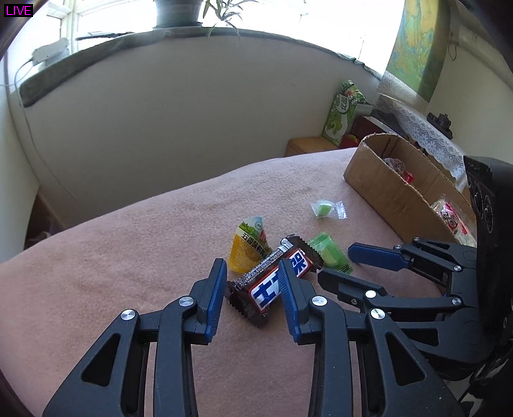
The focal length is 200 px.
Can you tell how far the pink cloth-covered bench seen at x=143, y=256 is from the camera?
144 mm
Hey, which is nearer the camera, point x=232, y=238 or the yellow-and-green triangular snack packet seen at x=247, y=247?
the yellow-and-green triangular snack packet seen at x=247, y=247
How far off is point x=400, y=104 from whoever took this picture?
799 mm
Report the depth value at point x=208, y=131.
579 mm
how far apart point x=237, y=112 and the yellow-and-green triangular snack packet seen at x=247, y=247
565 mm
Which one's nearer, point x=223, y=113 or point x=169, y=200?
point x=169, y=200
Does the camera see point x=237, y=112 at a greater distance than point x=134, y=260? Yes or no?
yes
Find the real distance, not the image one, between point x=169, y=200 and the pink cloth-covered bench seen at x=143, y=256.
65 mm
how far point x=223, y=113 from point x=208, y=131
76 mm
